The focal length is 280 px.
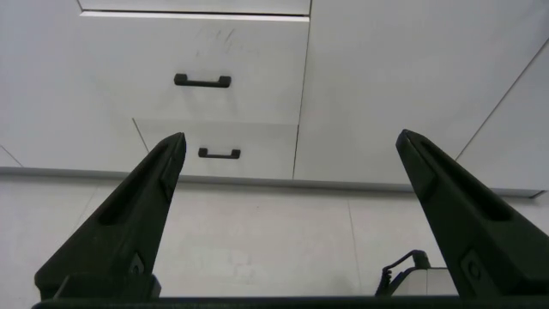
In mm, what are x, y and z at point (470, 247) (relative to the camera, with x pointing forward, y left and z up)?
(82, -59, -27)

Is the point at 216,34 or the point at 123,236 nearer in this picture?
the point at 123,236

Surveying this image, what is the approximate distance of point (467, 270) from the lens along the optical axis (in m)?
0.084

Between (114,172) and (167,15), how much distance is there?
0.506 metres

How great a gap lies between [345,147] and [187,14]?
417 mm

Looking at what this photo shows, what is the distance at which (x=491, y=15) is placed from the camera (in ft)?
1.424

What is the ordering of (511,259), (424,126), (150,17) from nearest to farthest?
(511,259) → (150,17) → (424,126)

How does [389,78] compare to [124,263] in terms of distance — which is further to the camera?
[389,78]

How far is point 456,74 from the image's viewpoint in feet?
1.667

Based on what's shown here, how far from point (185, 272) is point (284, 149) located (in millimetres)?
381

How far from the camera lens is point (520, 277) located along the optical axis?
2.59 inches

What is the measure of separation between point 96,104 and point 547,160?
3.447 ft

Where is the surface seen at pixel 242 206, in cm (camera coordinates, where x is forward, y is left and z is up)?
(79.1, 8.9, -13.8)

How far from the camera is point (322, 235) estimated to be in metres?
0.746

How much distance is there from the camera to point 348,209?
2.613 feet

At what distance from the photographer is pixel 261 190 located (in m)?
0.825

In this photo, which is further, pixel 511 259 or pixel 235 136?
pixel 235 136

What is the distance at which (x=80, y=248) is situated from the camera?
0.234 feet

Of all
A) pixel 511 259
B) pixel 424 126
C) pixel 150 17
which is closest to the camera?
pixel 511 259

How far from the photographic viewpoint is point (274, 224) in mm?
761

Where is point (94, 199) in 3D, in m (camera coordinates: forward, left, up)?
(0.798, 0.514, -0.121)

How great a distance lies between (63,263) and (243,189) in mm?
762

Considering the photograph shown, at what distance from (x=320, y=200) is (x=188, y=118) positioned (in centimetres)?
43.7
